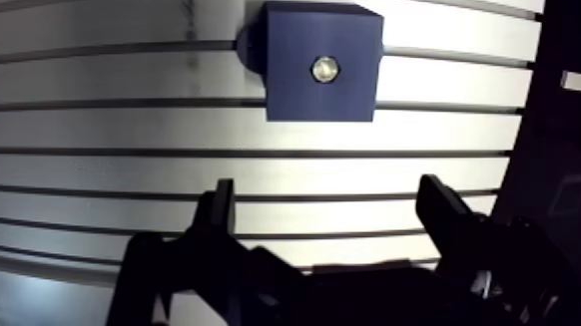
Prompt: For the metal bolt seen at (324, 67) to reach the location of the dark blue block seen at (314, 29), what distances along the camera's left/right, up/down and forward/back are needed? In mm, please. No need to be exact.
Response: 7 left, then 22 up, then 11 back

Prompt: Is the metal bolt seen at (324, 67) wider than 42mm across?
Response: no

